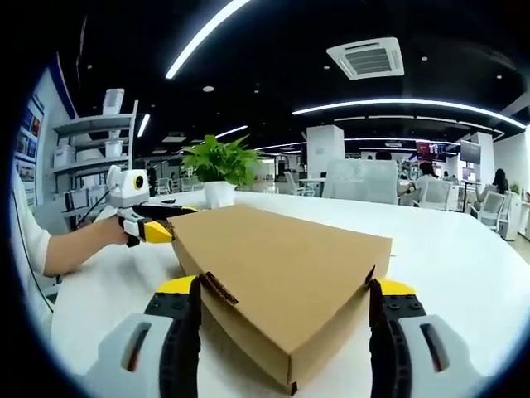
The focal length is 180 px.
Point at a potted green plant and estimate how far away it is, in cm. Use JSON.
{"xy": [219, 166], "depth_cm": 68.0}
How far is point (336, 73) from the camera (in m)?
2.192
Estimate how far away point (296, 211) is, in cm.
71.8
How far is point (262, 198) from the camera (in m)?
1.060
